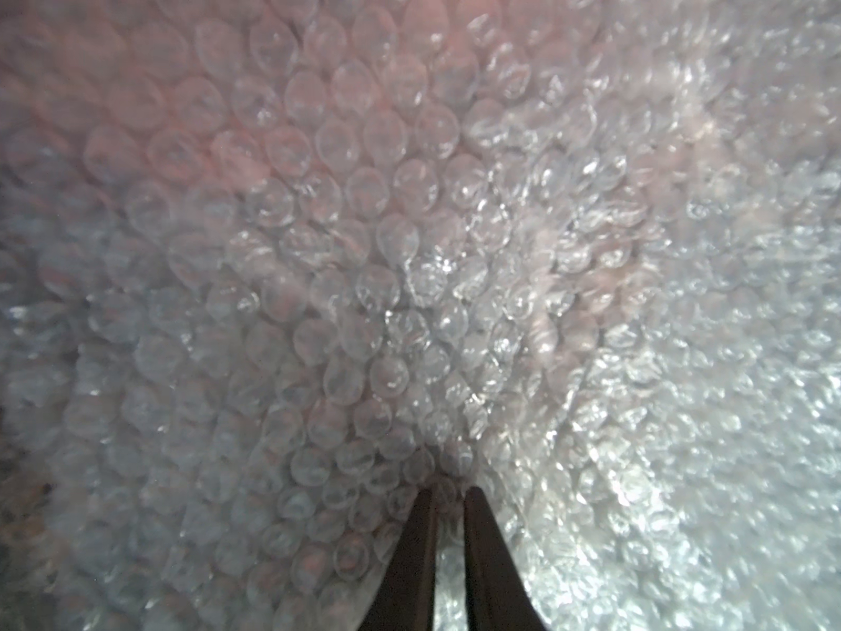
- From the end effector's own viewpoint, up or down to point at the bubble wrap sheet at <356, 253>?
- Up in the wrist-cam view.
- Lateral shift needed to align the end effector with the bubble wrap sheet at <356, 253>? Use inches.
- 0.9 inches left or so.
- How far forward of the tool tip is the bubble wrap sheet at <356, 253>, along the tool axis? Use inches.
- Roughly 0.8 inches ahead of the tips.
